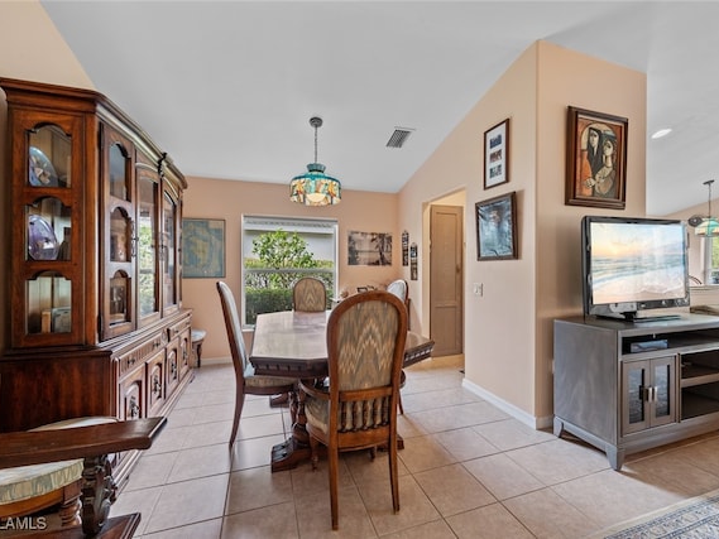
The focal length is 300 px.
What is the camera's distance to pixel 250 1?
76.9 inches

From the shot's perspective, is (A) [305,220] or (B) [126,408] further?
(A) [305,220]

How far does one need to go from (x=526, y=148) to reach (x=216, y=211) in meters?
3.73

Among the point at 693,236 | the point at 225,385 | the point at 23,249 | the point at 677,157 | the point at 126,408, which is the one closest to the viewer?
the point at 23,249

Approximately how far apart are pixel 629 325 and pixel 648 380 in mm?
364

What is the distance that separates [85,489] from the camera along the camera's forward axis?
3.07 ft

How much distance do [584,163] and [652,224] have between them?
692mm

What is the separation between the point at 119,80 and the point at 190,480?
2997mm

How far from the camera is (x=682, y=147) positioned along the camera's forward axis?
12.8 feet

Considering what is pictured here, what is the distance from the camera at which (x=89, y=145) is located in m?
1.65

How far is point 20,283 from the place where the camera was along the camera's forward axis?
5.15ft

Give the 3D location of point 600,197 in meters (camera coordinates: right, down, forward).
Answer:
(2.04, -0.61, 2.50)

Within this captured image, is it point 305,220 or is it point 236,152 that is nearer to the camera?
point 236,152

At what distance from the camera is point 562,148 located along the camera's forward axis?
2.42 meters

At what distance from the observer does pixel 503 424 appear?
2.45 m

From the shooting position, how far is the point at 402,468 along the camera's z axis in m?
1.91

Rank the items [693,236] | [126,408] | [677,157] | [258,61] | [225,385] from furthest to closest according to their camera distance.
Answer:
[693,236] → [677,157] → [225,385] → [258,61] → [126,408]

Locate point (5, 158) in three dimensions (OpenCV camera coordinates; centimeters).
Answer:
(-185, -58, 160)

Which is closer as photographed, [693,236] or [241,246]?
[241,246]

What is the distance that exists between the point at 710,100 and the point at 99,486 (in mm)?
5348

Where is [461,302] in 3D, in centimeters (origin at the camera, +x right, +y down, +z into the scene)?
(149, 47, 432)

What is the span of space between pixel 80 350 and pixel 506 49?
3567 mm

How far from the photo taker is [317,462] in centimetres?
196
